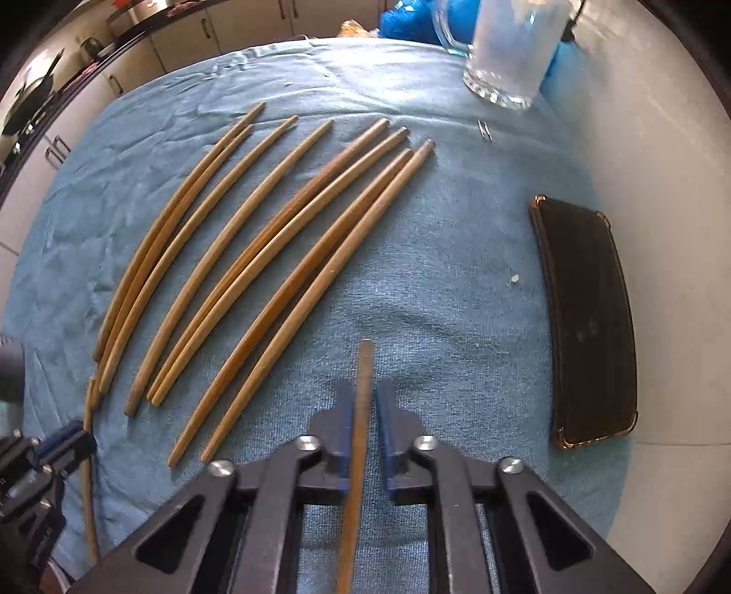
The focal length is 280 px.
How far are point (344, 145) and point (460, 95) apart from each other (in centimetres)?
14.2

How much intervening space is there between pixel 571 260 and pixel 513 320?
0.06 m

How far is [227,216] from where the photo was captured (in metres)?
0.15

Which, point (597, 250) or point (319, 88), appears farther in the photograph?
point (319, 88)

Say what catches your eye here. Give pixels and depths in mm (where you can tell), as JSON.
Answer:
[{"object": "glass mug", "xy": [511, 50]}, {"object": "dark phone", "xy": [589, 315], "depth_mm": 129}]

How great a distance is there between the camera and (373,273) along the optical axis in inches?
5.65

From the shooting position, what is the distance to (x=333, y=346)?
0.440ft

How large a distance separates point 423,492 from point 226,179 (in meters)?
0.20

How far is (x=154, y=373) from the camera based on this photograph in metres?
0.13

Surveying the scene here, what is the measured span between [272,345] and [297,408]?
0.106ft

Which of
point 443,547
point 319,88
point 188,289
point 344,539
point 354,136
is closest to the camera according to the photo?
point 443,547

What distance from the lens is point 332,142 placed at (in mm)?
169

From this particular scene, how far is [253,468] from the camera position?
7.0cm

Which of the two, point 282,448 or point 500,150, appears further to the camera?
point 500,150

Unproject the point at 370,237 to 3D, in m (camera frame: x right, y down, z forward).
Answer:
(0.006, -0.043, 0.149)

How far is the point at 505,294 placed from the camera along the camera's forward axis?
0.14 meters

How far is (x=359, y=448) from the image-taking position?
0.12m

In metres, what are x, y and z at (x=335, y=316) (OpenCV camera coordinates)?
(-0.012, 0.000, 0.138)
